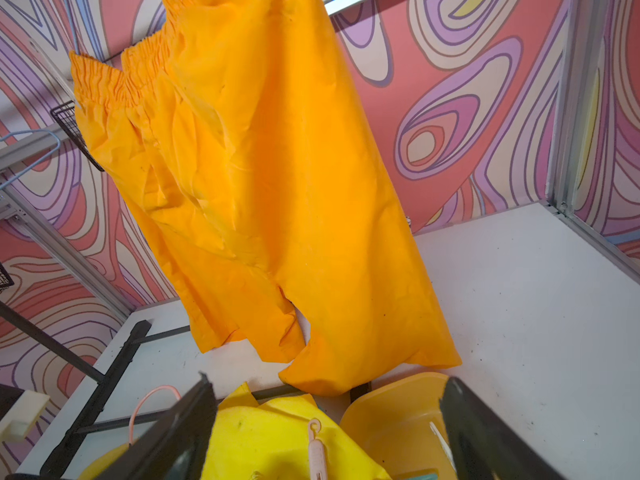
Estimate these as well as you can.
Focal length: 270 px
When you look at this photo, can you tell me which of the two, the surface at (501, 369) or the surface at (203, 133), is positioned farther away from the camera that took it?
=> the surface at (501, 369)
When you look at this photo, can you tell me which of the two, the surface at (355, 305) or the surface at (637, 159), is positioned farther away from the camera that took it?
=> the surface at (637, 159)
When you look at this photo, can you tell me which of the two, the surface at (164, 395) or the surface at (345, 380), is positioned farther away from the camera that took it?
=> the surface at (164, 395)
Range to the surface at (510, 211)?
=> 22.5 inches
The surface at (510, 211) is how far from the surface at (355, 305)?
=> 19.9 inches
